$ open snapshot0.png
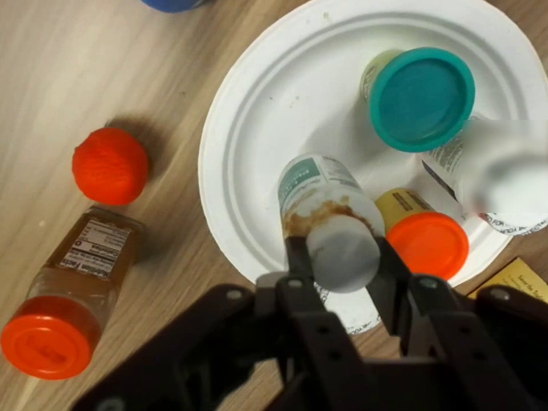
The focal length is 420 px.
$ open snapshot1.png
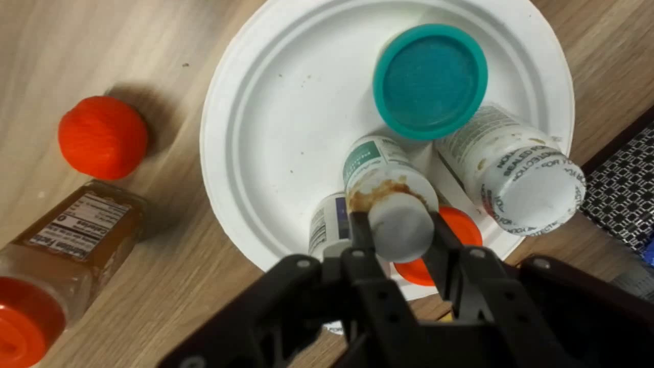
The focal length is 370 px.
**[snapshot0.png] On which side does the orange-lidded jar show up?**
left

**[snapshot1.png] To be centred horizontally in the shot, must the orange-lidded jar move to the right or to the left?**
left

